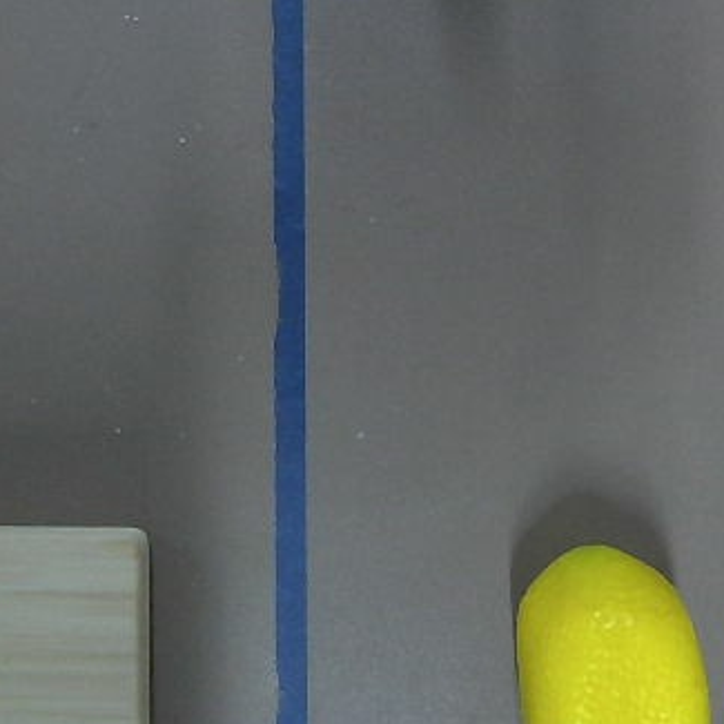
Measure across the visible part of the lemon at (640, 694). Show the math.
Real span: about 5.3 cm
Opposite edges: (520, 708), (710, 687)
Apparent span = sqrt((710 - 520)^2 + (708 - 687)^2) = 191 px
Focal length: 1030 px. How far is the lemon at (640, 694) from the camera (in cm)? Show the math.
Depth = focal length * real span / apparent span = 1030 * 5.3 / 191 = 28.6 cm
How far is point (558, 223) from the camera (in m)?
0.326
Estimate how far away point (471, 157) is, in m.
0.326
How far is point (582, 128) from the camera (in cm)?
32.5
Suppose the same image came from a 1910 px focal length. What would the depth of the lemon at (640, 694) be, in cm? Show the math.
Depth = focal length * real span / apparent span = 1910 * 5.3 / 191 = 53.0 cm
